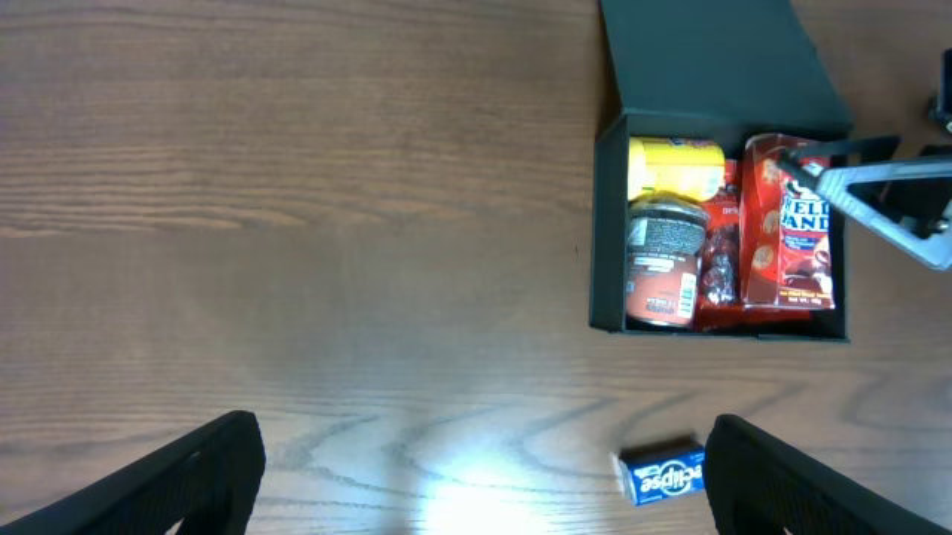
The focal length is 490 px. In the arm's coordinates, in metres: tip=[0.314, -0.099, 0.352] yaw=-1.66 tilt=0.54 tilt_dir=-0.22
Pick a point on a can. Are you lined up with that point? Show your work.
Can: at (665, 217)
Spot straight below the gripper: (447, 331)
Gap right in the picture ~ 0.181 m
Gap up in the picture ~ 0.100 m
Picture right, in the arm's axes = (cos(yaw), sin(yaw)) = (cos(-1.66), sin(-1.66)) = (-0.089, -0.996)
Picture up, in the arm's axes = (-sin(yaw), cos(yaw)) = (0.996, -0.089)
Move = gap right * picture right + gap up * picture up = 0.181 * (-0.089, -0.996) + 0.100 * (0.996, -0.089) = (0.083, -0.189) m
New position = tip + move = (0.314, -0.099) + (0.083, -0.189) = (0.397, -0.288) m
Length of the move = sqrt(0.083**2 + (-0.189)**2) = 0.206 m
Lined up (within 0.02 m)? 0.206 >= 0.02, so no
